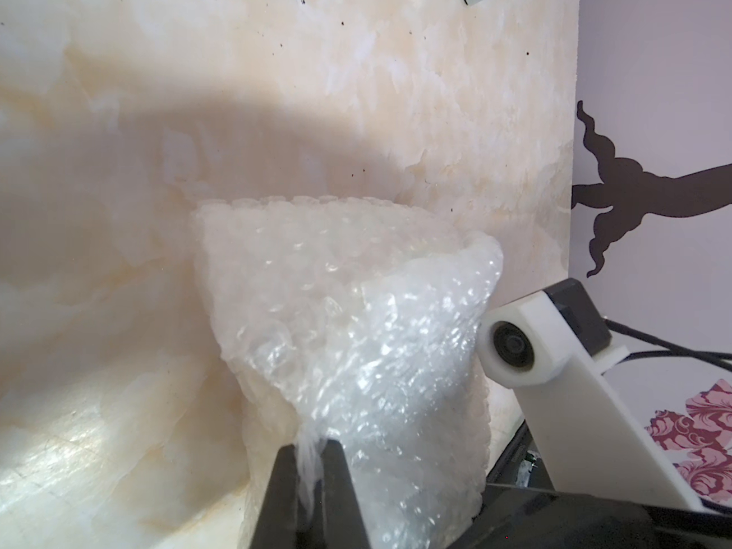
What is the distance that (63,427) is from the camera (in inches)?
3.80

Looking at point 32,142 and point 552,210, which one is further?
point 552,210

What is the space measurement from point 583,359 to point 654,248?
0.55m

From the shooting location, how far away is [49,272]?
9.0 cm

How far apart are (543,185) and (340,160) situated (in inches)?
14.22

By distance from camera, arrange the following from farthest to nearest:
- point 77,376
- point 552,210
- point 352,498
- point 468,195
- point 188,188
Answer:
1. point 552,210
2. point 468,195
3. point 188,188
4. point 77,376
5. point 352,498

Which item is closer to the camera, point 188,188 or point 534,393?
point 188,188

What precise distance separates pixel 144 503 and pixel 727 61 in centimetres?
70.8

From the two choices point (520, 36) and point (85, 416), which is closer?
point (85, 416)

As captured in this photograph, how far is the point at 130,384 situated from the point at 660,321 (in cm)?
71.6

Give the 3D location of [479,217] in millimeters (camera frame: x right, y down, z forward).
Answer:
(89, -45, 330)

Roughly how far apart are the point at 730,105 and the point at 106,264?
690 millimetres

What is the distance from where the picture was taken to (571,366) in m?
0.16

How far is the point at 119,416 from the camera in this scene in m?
0.11

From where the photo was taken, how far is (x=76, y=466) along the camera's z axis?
0.330 feet

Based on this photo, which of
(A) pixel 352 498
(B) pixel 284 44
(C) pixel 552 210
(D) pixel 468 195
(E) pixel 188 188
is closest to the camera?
(A) pixel 352 498

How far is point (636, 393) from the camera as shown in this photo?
67.1cm

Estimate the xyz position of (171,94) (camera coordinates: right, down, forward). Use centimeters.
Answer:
(-6.4, -5.6, 11.2)

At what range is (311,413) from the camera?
95mm

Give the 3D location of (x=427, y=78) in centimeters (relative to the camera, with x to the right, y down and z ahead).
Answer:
(3.7, -11.7, 24.5)

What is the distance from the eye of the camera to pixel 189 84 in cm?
11.7

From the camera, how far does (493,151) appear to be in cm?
34.3

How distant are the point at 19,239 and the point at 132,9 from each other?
0.07 metres
